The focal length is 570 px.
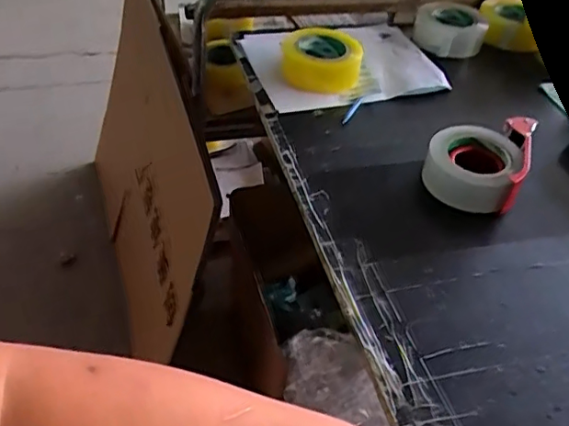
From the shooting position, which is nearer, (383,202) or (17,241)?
(383,202)

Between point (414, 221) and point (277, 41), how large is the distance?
1.498ft

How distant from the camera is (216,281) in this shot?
147.0cm

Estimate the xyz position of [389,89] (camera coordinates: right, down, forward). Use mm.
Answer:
(163, -192, 881)

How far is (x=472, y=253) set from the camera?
2.138 ft

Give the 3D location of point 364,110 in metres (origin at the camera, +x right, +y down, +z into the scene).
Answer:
(0.120, -0.153, 0.847)

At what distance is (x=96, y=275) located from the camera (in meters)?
1.671

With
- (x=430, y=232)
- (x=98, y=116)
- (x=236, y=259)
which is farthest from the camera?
(x=98, y=116)

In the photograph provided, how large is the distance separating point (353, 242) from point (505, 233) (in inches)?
7.54

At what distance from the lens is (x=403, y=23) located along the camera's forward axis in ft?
3.672

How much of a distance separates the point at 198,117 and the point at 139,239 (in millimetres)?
594

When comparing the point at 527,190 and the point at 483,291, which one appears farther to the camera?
the point at 527,190

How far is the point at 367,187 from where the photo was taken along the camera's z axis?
71.7 centimetres

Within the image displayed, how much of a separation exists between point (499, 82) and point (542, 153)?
20.3 cm

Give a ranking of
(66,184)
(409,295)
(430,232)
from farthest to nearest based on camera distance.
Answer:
(66,184), (430,232), (409,295)

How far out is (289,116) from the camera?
0.828 metres

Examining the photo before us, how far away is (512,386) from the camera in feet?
1.761

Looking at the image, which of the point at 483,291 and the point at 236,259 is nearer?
the point at 483,291

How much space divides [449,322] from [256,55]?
0.584 meters

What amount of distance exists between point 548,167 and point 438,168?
0.210 m

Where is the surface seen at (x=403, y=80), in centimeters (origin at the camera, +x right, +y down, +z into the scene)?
(18.8, -21.1, 89.9)

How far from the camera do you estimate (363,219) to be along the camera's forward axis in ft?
2.204

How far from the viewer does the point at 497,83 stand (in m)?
0.988
